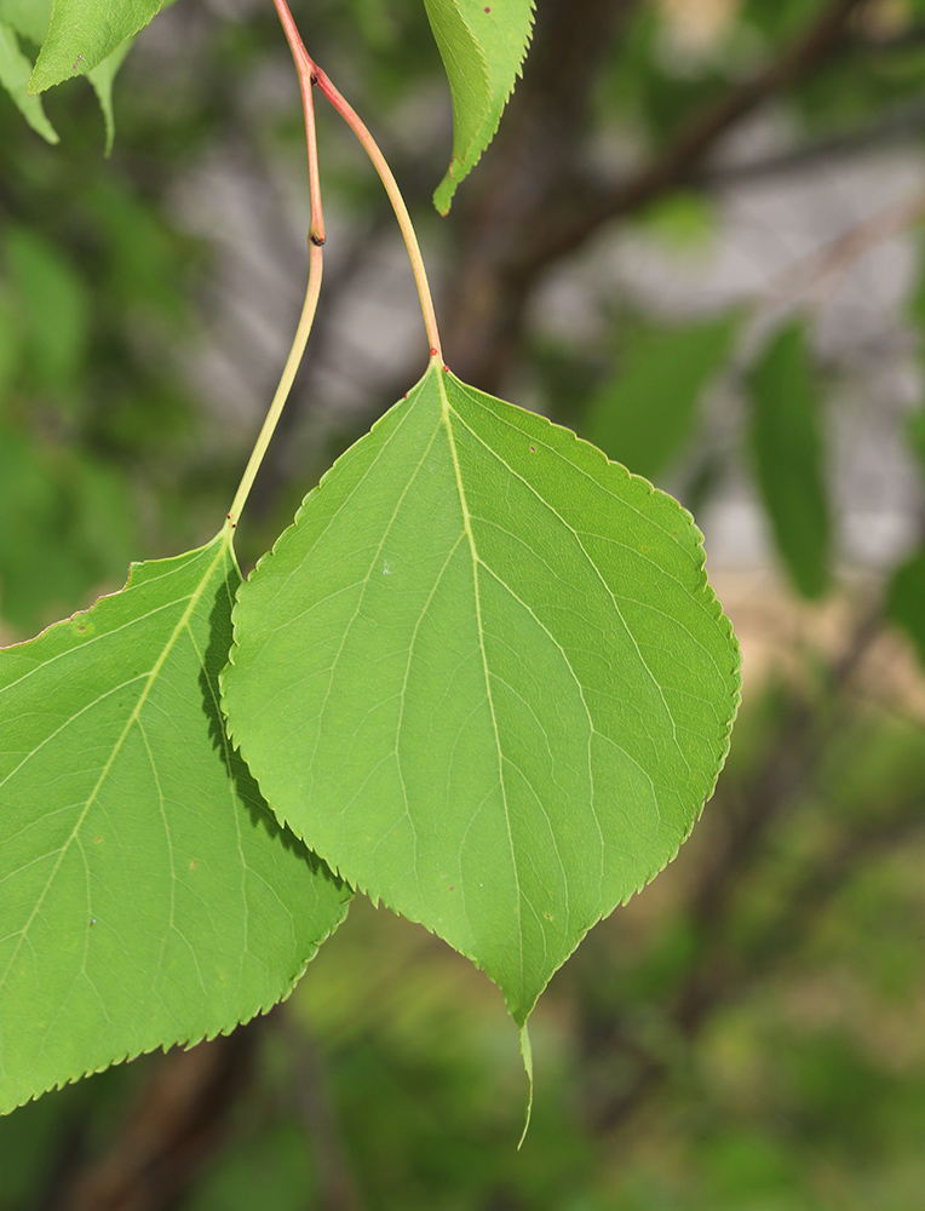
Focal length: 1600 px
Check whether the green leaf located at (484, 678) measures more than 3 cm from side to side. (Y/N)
Y
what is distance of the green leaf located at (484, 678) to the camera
roughly 16.2 cm
